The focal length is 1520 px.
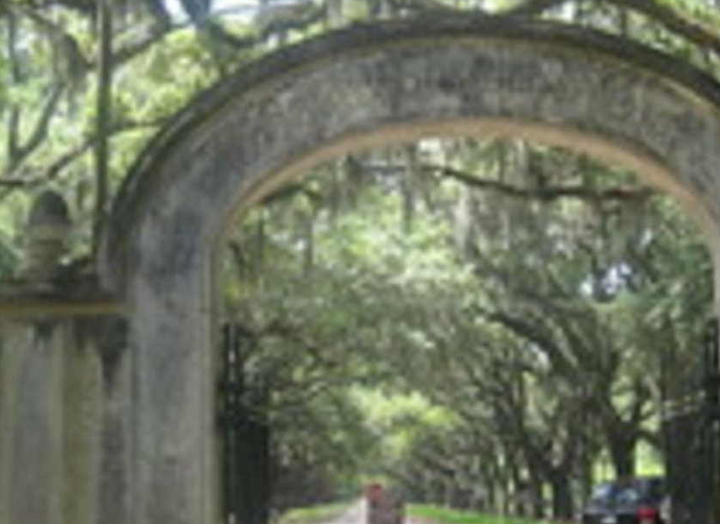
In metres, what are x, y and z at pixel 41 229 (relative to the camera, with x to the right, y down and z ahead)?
(-2.71, -0.28, 13.00)

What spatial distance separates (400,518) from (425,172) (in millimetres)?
25077

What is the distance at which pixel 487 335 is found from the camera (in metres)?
38.5

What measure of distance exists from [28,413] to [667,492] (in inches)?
254

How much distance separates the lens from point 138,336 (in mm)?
12705

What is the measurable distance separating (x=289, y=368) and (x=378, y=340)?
860cm

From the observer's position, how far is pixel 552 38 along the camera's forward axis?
1288 cm

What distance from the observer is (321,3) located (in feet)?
56.6

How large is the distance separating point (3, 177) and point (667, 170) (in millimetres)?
11108

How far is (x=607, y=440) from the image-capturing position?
3875cm

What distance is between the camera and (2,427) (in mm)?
12628

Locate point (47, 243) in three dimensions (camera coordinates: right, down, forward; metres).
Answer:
(-2.65, -0.15, 12.98)

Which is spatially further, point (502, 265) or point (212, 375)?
point (502, 265)

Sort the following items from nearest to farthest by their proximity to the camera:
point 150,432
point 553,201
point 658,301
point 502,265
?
point 150,432, point 553,201, point 658,301, point 502,265

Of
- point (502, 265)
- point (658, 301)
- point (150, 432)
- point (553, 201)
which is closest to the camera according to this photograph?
point (150, 432)

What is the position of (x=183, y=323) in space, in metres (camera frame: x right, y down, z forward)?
(-1.47, 0.51, 12.73)

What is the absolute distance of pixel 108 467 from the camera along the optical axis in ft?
41.1

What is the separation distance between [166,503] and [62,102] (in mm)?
11622

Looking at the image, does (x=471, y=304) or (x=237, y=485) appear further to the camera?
(x=471, y=304)

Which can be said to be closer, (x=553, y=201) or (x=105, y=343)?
(x=105, y=343)

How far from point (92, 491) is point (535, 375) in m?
31.5

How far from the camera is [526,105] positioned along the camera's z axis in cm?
1300

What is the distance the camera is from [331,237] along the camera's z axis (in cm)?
3157
